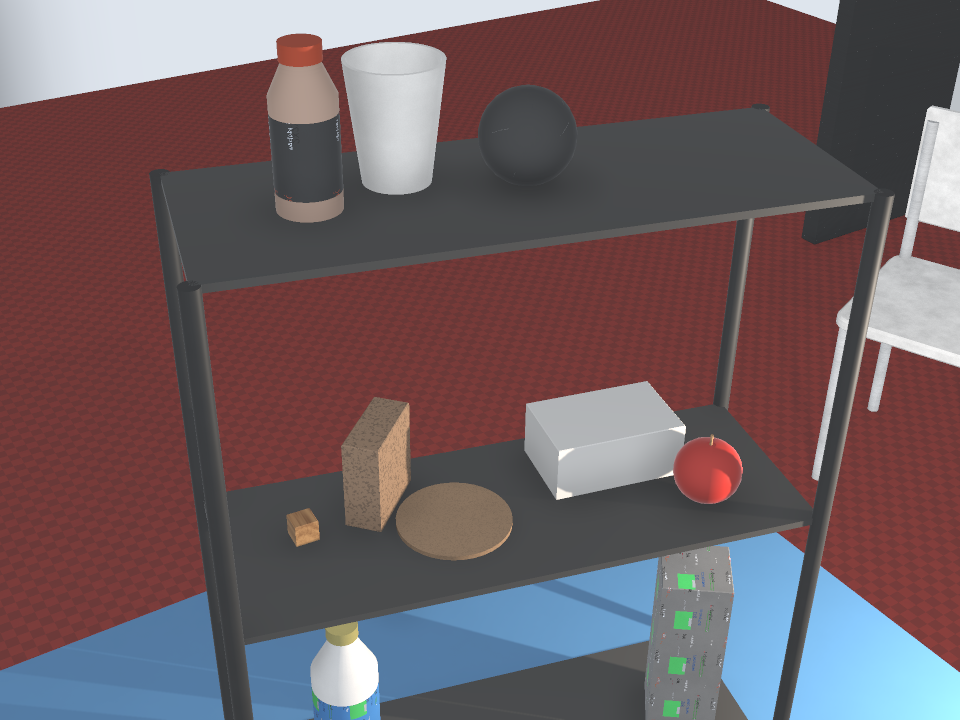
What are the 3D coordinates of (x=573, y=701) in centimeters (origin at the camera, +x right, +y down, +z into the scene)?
(9.8, 35.7, 130.6)

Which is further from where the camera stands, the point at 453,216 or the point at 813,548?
the point at 813,548

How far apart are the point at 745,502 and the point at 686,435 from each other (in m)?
0.108

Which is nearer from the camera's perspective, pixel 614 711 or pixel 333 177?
pixel 333 177

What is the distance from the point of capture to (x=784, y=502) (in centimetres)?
110.2

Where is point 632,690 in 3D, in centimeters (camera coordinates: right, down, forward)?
(16.1, 34.9, 132.0)

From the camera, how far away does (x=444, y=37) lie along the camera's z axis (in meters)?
6.143

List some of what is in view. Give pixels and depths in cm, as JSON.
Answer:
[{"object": "box", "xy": [602, 439], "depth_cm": 108.8}, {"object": "block", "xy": [303, 527], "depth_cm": 103.6}]

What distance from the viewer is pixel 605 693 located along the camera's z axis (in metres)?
1.316

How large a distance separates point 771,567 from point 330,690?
60.2 centimetres

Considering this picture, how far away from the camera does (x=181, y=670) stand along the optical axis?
1.346m

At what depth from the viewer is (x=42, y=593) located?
8.975 ft

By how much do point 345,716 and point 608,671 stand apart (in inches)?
12.56

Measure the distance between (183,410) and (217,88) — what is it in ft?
15.408

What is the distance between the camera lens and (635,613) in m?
1.429

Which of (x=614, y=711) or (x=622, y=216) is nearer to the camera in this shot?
(x=622, y=216)

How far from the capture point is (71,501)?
3011mm

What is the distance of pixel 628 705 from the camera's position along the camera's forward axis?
130.2 cm
